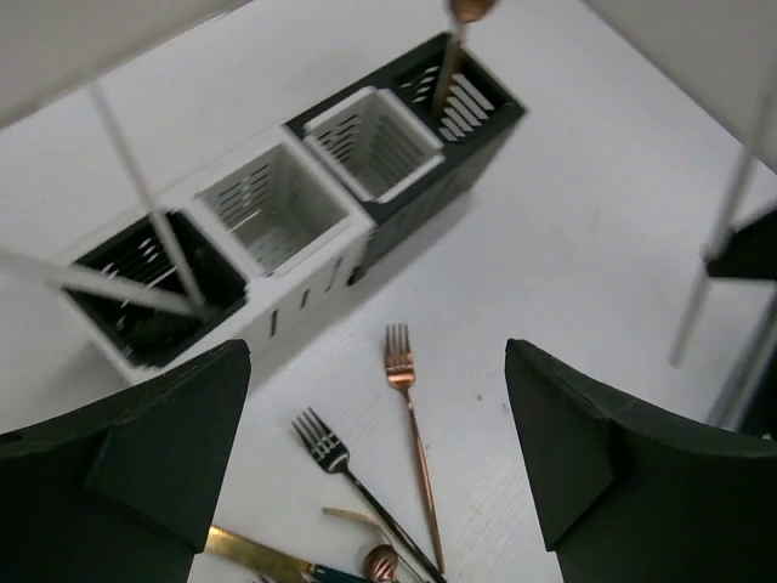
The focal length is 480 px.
**Question:** Figure out whether the white stick at (79, 278) lies left or right of the hand.
**Answer:** That's left.

**Question:** From where this photo was taken, how far away is the white stick at (79, 278)?
**Answer:** The camera is 28.1 centimeters from the white stick at (79, 278).

**Question:** How much lateral travel brings the tool tip in line with the gold fork?
**Answer:** 1.5 centimeters to the right, approximately.

**Question:** How far past the fingertips, in the pointing direction, is the gold fork?
**Answer:** Approximately 14.6 centimeters.

